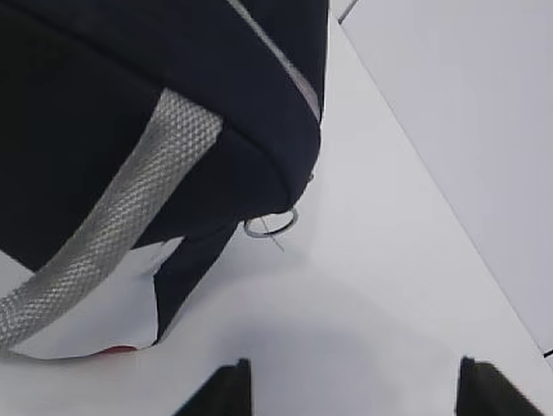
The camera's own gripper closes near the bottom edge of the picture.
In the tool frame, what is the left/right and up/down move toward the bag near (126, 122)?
left 66 millimetres / up 35 millimetres

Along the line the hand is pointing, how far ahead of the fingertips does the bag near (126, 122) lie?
95 millimetres

